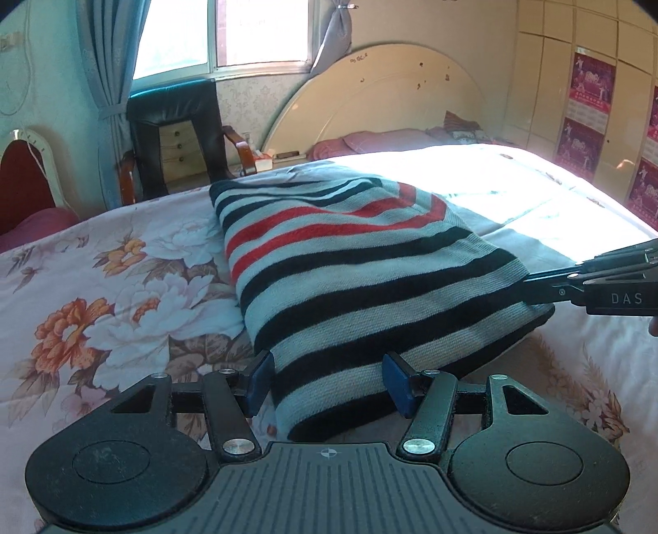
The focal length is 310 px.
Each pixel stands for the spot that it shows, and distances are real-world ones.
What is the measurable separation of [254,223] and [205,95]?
1358 millimetres

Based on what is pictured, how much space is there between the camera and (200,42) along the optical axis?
1.11 metres

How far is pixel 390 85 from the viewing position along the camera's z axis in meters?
1.63

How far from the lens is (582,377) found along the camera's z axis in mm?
203

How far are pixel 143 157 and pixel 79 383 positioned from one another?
1368mm

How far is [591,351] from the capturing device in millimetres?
225

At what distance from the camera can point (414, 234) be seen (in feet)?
0.83

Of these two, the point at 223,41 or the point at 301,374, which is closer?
the point at 301,374

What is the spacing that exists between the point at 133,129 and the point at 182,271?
51.25 inches

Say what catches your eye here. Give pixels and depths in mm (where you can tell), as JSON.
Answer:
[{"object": "floral bedspread", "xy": [103, 296], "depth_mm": 255}, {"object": "cream arched headboard", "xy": [378, 99], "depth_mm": 1667}, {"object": "small nightstand", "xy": [286, 162]}, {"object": "folded striped sweater", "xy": [350, 271], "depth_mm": 204}]

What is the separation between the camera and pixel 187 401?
0.282 ft

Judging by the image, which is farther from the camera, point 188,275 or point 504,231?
point 504,231

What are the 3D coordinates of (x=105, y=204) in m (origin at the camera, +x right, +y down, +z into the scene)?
(-1.116, -0.411, 1.219)

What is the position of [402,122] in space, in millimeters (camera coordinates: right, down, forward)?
(501, -1105, 1843)

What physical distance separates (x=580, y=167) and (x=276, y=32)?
99.67 inches

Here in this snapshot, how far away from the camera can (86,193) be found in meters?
1.19

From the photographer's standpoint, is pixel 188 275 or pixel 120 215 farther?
pixel 120 215

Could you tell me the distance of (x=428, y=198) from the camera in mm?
322
